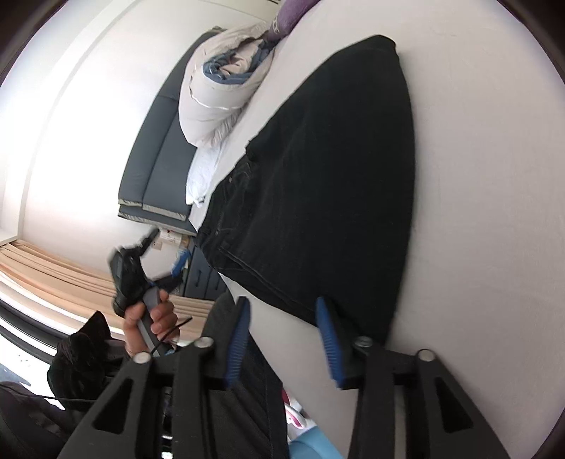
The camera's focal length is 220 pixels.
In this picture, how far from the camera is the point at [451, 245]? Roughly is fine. 7 centimetres.
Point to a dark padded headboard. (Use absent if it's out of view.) [155, 169]
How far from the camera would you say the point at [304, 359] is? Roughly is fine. 13 centimetres.
